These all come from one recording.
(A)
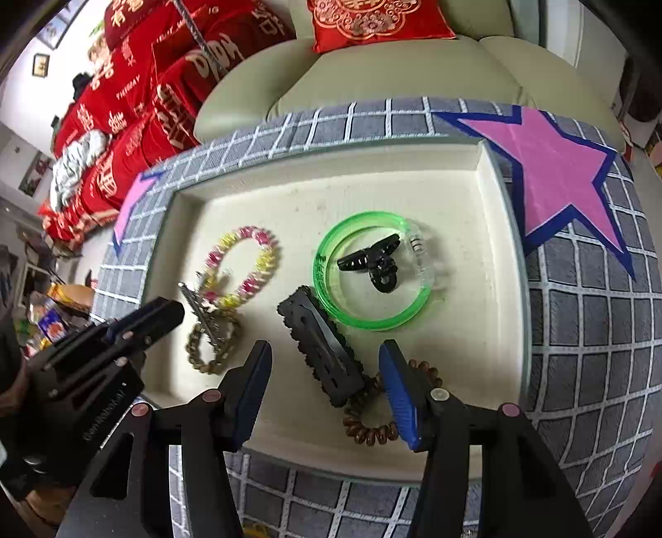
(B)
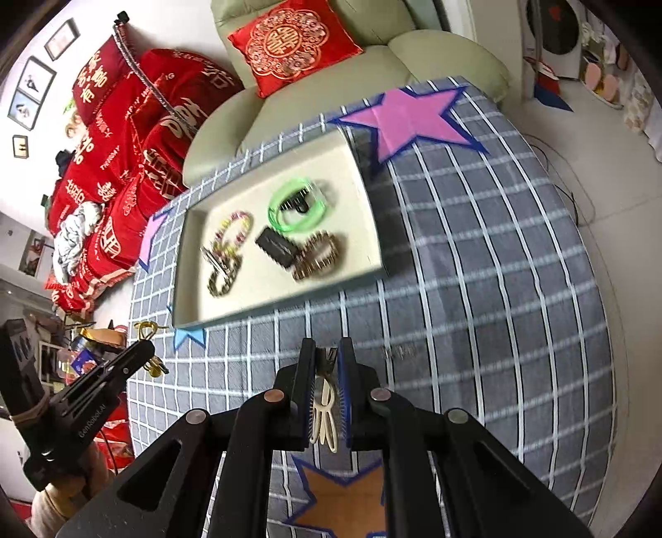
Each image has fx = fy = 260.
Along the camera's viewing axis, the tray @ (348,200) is two hundred eighty-three millimetres out.
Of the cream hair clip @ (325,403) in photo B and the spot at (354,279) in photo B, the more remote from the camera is the spot at (354,279) in photo B.
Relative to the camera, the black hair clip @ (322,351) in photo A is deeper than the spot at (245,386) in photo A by seventy-two millimetres.
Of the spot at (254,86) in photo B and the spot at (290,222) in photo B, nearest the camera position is the spot at (290,222) in photo B.
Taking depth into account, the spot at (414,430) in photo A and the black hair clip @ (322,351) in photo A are ninety-two millimetres apart.
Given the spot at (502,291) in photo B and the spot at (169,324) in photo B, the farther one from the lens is the spot at (169,324) in photo B.
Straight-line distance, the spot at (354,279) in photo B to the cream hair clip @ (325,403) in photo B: one hundred twenty-five millimetres.
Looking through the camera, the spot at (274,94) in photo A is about four hundred forty millimetres away.
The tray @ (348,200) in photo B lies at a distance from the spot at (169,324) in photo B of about three hundred thirty-nine millimetres.
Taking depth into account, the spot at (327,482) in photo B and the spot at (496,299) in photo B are two hundred thirty-eight millimetres apart.
